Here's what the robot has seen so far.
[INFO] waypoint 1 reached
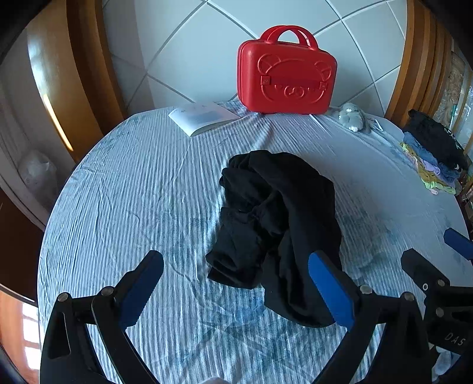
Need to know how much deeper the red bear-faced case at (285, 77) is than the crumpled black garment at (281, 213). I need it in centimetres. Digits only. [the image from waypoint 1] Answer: 15.6
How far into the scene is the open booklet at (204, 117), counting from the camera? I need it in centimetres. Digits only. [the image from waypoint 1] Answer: 49.4
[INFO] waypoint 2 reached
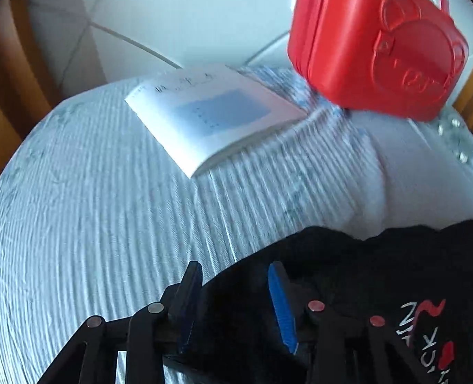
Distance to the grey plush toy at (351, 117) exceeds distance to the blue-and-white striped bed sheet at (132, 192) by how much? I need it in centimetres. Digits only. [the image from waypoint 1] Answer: 10.3
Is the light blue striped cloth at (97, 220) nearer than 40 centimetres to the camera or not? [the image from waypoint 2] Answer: yes
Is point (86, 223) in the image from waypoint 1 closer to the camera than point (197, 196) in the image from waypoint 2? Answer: no
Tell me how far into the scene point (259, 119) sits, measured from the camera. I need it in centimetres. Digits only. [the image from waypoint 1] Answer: 49.7
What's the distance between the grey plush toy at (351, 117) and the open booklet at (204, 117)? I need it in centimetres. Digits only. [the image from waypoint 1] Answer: 47.4
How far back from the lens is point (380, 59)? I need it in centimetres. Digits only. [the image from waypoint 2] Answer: 16.5
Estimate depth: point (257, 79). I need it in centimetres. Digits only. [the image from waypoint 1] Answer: 39.8
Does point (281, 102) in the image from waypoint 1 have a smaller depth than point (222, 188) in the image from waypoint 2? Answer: no
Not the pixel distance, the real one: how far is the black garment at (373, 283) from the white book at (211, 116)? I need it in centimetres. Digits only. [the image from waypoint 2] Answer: 21.6
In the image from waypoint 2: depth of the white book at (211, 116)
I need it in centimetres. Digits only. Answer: 21.2
